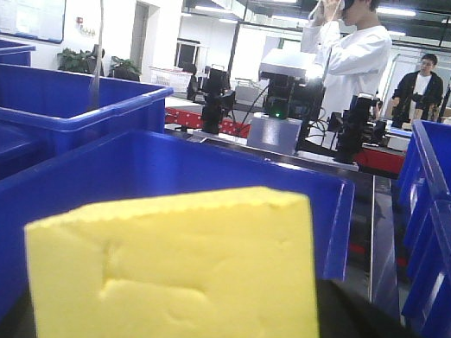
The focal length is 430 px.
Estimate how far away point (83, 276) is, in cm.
7.6
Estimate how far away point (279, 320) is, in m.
0.081
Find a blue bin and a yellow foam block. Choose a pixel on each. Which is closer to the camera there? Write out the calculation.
Blue bin: at (166, 165), depth ≈ 70.5 cm
Yellow foam block: at (175, 302), depth ≈ 7.8 cm
Comparison: 7.8 < 70.5
Closer to the camera: yellow foam block
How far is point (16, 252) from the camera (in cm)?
48.8
